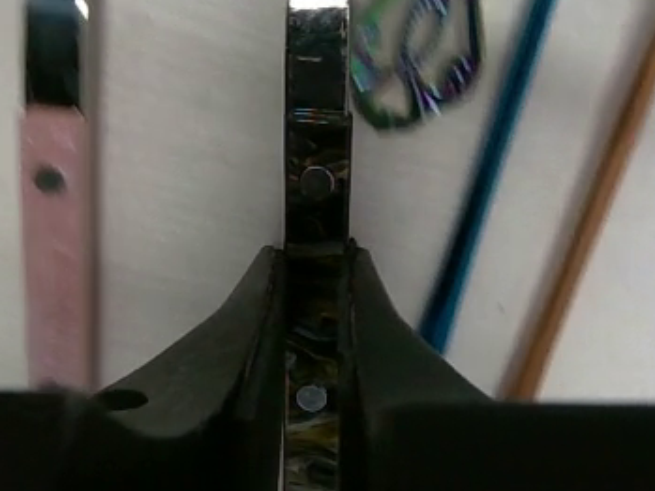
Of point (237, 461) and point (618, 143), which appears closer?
point (237, 461)

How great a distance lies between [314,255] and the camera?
0.447 ft

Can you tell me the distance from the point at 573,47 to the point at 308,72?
51mm

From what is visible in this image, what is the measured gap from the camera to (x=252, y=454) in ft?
0.25

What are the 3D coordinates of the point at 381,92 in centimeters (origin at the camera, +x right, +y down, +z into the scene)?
(1.0, -2.9, 13.8)

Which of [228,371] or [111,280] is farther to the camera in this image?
[111,280]

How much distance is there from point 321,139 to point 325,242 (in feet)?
0.06

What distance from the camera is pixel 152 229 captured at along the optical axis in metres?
0.15

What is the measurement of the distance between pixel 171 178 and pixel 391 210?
0.04 metres

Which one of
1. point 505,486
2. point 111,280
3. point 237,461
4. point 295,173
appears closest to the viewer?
point 505,486

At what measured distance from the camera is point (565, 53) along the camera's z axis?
0.14 meters

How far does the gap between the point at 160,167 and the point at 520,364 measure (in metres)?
0.09

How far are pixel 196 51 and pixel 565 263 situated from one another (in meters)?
0.09

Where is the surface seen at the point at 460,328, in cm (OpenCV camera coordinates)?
(2.8, 1.7, 15.7)

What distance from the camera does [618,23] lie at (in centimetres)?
13.3

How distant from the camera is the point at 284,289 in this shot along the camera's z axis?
4.78 inches

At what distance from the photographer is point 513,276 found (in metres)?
0.15

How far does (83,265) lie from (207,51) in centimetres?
4.9

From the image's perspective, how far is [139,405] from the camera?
74 mm

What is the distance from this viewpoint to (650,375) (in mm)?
160

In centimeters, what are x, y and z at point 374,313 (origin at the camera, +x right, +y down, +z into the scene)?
(0.7, 1.0, 10.7)

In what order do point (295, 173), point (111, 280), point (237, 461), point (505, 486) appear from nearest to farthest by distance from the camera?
point (505, 486) < point (237, 461) < point (295, 173) < point (111, 280)

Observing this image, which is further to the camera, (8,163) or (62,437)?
(8,163)
